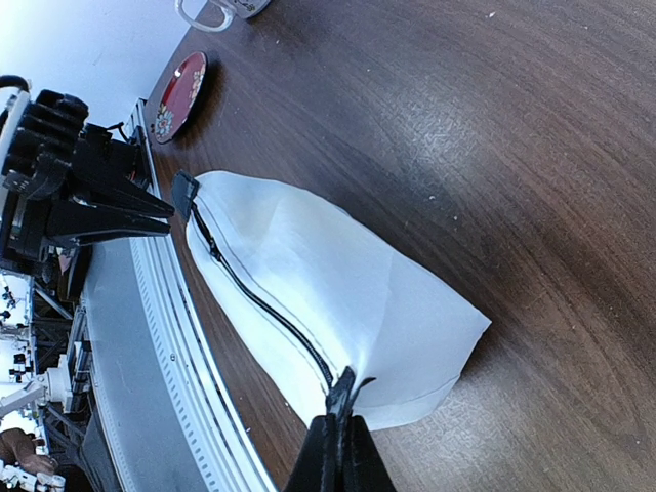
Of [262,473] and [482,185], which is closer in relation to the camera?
[482,185]

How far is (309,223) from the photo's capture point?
0.519 ft

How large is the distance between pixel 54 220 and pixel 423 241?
21.9cm

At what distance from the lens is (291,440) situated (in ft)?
0.88

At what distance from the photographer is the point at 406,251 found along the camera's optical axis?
22.7cm

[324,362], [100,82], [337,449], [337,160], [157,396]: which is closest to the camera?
[337,449]

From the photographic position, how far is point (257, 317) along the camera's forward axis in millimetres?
142

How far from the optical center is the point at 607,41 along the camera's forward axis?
150 mm

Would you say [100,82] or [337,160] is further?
[100,82]

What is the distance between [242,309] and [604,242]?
7.56 inches

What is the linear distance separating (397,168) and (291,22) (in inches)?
9.98

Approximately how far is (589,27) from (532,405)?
24.4cm

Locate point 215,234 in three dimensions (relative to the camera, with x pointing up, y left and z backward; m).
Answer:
(0.005, 0.062, -0.177)

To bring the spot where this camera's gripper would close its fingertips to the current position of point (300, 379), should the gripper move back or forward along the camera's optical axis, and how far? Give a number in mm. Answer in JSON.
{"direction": "forward", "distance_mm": 27}

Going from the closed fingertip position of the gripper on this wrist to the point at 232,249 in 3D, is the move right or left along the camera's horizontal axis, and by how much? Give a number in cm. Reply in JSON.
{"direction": "left", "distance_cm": 5.1}

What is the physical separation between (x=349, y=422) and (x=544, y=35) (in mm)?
254

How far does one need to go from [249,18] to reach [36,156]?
1.463 feet

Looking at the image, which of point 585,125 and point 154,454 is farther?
point 154,454

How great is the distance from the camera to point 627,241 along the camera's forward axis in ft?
0.46

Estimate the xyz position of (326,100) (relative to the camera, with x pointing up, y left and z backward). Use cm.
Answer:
(12.8, 0.6, -29.4)

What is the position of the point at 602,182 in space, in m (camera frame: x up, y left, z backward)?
(0.034, -0.152, -0.153)

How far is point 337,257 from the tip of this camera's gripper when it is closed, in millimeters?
66

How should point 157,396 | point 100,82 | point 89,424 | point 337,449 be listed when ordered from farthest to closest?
point 89,424
point 100,82
point 157,396
point 337,449

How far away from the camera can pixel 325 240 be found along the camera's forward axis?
0.15 meters

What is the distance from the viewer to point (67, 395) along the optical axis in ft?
2.52

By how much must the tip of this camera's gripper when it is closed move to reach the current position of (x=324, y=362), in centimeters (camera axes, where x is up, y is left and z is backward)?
(1.7, 0.4, -1.5)

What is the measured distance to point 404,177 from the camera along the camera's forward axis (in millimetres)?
236
